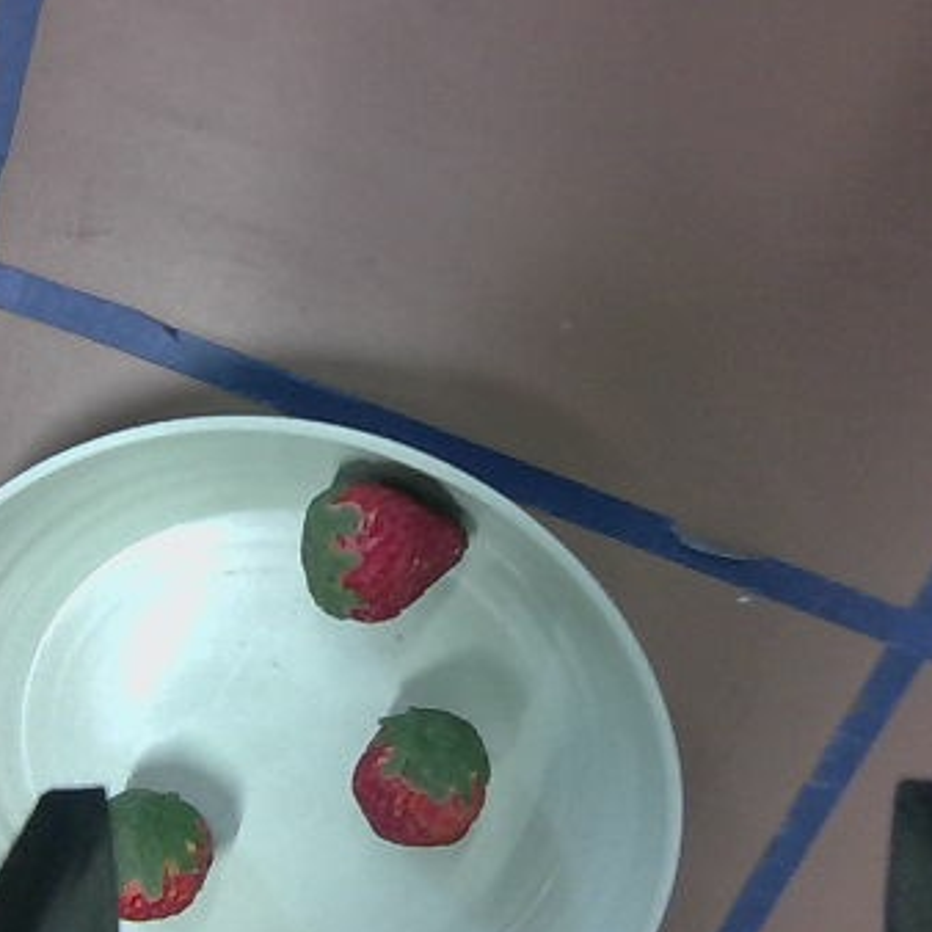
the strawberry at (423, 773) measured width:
3.1 centimetres
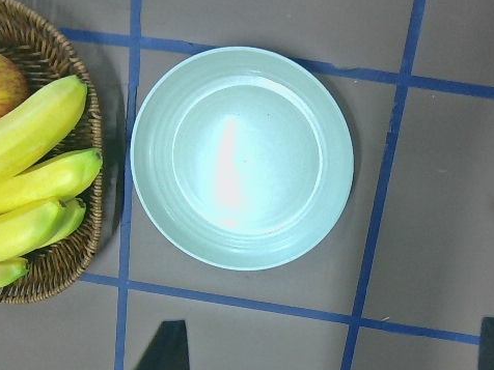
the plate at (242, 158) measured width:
19.6 centimetres
